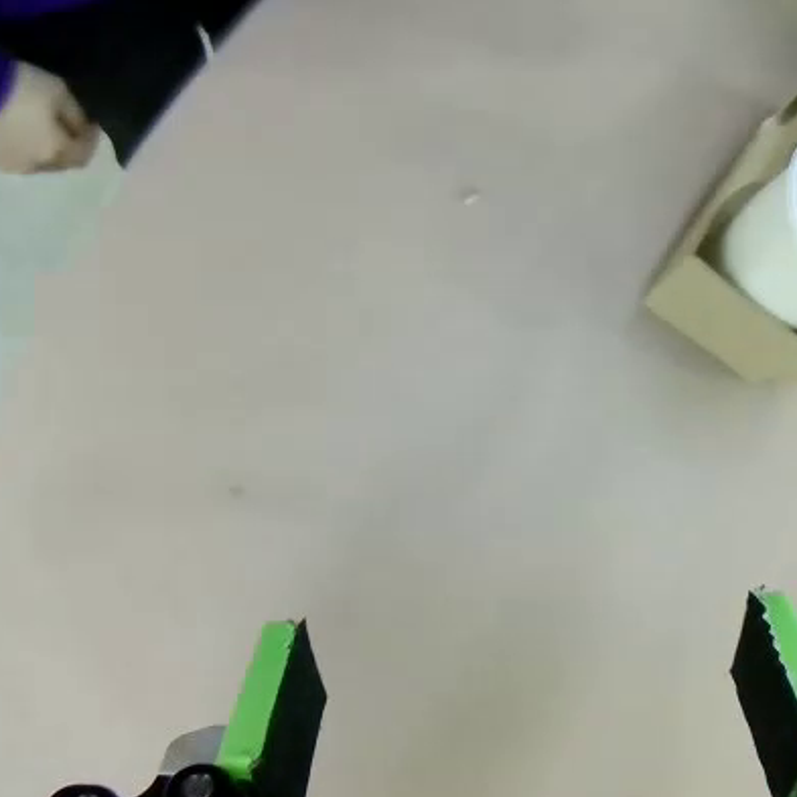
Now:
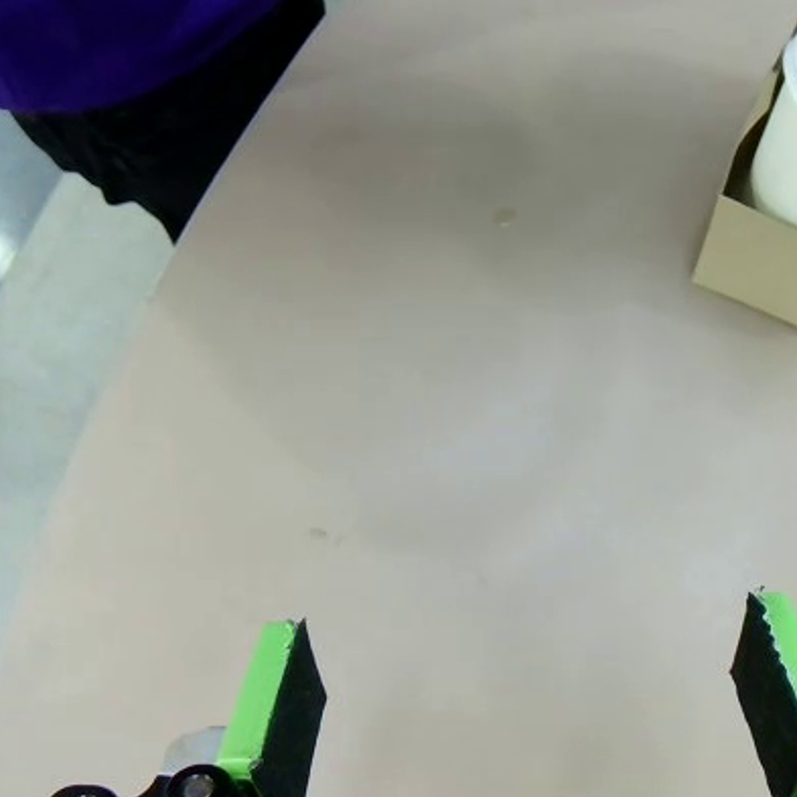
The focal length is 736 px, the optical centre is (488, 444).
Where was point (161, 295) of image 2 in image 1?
[115, 223]
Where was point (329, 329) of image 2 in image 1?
[280, 291]
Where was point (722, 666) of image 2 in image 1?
[601, 678]
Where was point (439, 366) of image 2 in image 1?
[382, 348]
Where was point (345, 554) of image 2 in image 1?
[268, 520]
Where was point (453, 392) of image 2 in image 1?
[392, 378]
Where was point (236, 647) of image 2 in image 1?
[156, 592]
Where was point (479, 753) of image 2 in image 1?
[370, 720]
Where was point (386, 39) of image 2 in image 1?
out of view
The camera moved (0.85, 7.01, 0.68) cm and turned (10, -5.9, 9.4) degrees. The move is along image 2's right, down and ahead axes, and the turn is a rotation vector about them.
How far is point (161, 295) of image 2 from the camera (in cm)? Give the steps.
In image 1: (115, 223)
Lens distortion: too large to triangulate
Depth by eye ≈ 44.5 cm
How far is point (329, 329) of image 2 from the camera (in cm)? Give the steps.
In image 1: (280, 291)
Lens distortion: too large to triangulate
Depth by eye ≈ 42.7 cm
